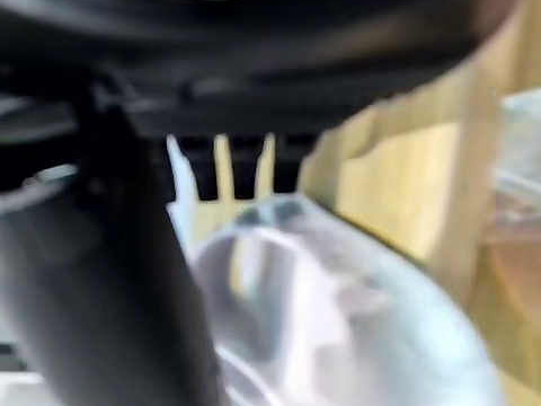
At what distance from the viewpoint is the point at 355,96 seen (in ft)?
0.209

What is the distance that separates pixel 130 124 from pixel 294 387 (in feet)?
0.492

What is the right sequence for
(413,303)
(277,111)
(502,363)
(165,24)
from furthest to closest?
(502,363)
(413,303)
(277,111)
(165,24)

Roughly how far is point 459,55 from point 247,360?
0.160 metres

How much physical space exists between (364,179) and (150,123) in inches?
4.46

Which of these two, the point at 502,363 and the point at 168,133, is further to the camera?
the point at 502,363

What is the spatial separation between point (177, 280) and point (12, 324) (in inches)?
1.20

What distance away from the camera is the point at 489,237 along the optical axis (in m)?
0.283

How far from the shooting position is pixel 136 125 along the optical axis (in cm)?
6.7

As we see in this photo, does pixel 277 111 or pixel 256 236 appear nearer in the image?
pixel 277 111

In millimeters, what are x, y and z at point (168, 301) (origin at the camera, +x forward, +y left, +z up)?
(69, 21, -21)

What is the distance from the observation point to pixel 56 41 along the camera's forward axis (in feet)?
0.141

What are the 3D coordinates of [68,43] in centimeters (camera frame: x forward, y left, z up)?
(4.4, 2.7, 2.1)

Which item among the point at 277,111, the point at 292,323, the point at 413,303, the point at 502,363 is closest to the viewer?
the point at 277,111

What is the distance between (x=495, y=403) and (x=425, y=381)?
3.1 cm

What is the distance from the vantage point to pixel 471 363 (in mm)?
140

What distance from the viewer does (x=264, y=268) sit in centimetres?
19.1

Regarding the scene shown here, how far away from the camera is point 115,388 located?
69 mm

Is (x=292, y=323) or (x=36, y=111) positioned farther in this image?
(x=292, y=323)

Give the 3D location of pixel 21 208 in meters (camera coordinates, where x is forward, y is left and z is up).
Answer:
(0.046, 0.036, -0.001)

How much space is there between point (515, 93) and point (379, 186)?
0.195 metres

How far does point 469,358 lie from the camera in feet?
0.455

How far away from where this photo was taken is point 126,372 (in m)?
0.068
